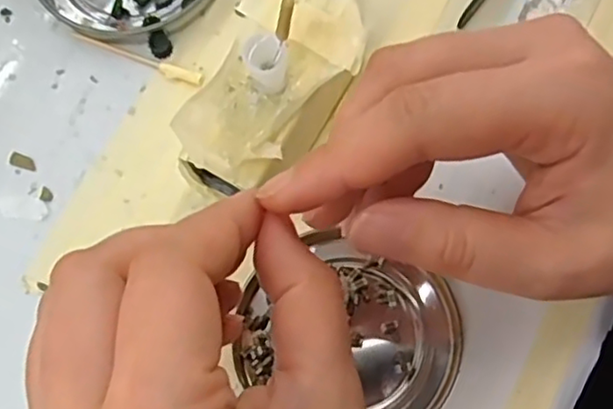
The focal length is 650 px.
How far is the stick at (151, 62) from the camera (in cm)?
25.9
